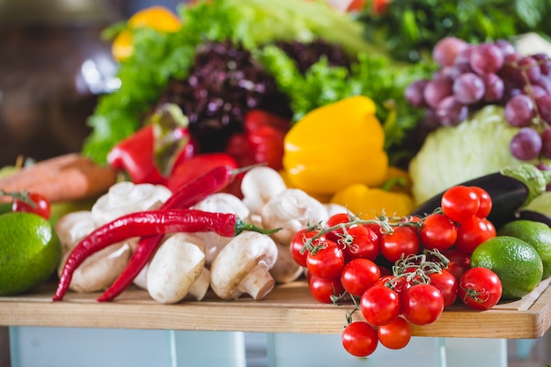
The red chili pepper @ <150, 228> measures 1.5 cm across.
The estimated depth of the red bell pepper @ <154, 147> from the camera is 84.0 cm.
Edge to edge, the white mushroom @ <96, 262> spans 5.5 cm.
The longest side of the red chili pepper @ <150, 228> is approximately 13.8 cm.
